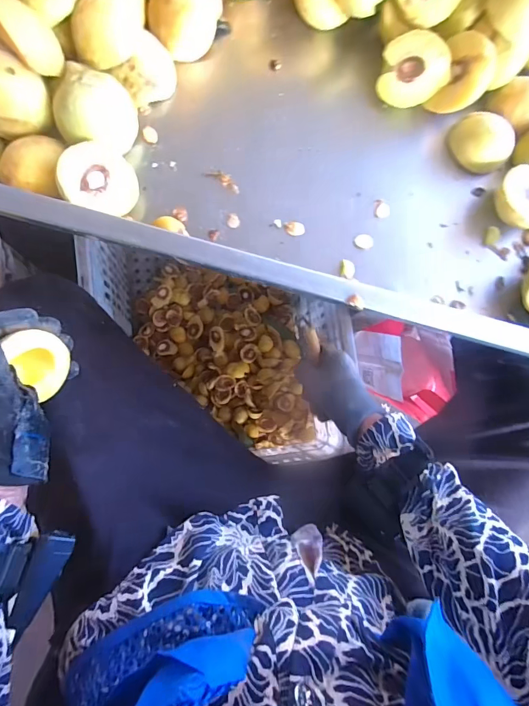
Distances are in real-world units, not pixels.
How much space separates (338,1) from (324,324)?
0.372 m

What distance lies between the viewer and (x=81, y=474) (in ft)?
1.138

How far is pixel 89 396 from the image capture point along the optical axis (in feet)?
1.207

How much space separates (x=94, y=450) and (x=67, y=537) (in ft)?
0.241

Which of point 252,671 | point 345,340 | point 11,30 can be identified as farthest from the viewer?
point 345,340

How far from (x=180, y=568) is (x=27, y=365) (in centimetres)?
21.7

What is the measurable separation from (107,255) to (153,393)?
0.277 metres

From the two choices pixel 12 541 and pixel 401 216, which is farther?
pixel 401 216

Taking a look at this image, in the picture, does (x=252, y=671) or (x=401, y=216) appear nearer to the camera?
(x=252, y=671)

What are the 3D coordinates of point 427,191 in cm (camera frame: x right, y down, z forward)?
(18.0, -17.8, 42.2)

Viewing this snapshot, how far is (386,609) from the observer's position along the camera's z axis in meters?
0.325

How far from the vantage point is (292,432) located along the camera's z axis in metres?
0.685

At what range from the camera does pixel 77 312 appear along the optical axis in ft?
1.313

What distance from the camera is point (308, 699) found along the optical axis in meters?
0.228

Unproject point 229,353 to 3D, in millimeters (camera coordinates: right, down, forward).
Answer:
(-65, 1, 703)

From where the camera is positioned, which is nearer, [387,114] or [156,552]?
[156,552]

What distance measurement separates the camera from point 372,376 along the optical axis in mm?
602

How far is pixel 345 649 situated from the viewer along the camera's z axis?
0.245 meters

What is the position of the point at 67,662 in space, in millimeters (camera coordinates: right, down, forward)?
(-161, 252, 312)

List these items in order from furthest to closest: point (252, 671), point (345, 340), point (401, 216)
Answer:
1. point (345, 340)
2. point (401, 216)
3. point (252, 671)

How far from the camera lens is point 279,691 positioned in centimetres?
23.0

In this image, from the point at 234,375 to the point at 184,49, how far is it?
18.17 inches

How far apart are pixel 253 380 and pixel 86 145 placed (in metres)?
0.456
